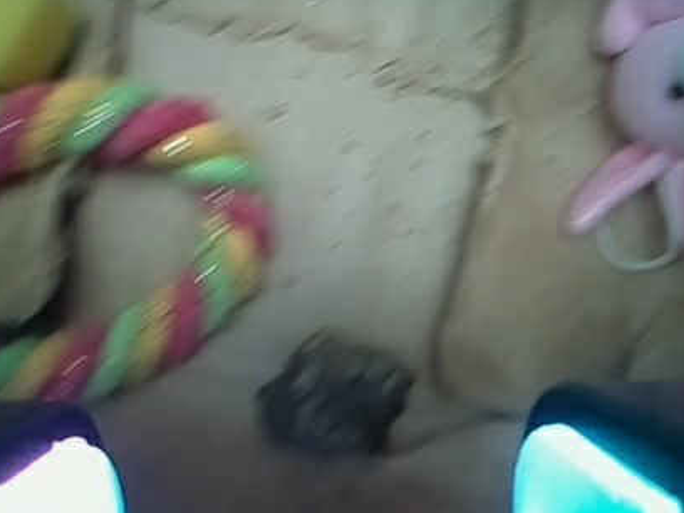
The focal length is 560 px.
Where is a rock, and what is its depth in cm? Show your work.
Location: (332, 396)
Edge pixels: (311, 455), (353, 341)
Apparent span = √((353 − 311)² + (455 − 341)²) = 121 px
Real span ≈ 3.5 cm
Depth = focal length × real span / apparent span = 560 × 3.5 / 121 = 16.2 cm
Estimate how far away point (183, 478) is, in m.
0.154
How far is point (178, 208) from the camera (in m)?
0.156
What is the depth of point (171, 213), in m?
0.156
